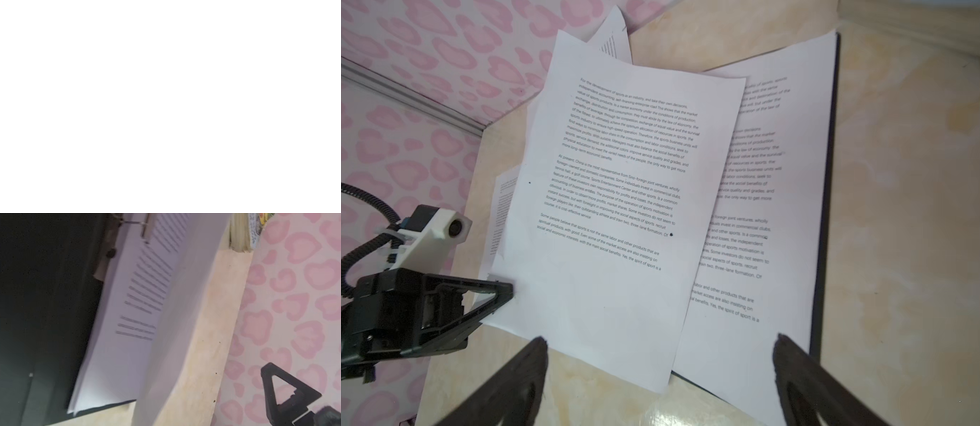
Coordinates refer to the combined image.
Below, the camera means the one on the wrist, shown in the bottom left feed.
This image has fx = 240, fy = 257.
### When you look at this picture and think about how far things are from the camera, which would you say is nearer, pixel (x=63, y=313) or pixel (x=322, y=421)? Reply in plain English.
Between pixel (x=63, y=313) and pixel (x=322, y=421), the one that comes first in depth is pixel (x=63, y=313).

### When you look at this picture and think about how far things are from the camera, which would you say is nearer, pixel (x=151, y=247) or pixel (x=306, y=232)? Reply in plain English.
Between pixel (x=151, y=247) and pixel (x=306, y=232), the one that comes first in depth is pixel (x=151, y=247).

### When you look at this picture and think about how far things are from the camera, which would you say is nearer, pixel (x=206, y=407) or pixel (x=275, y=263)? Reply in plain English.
Between pixel (x=206, y=407) and pixel (x=275, y=263), the one that comes first in depth is pixel (x=206, y=407).

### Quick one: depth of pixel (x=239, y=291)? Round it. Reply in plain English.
The distance between the lens and pixel (x=239, y=291) is 61 cm.

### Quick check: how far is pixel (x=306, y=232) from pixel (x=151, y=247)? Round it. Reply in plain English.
Measured in 3D, the distance from pixel (x=306, y=232) to pixel (x=151, y=247) is 57 cm.

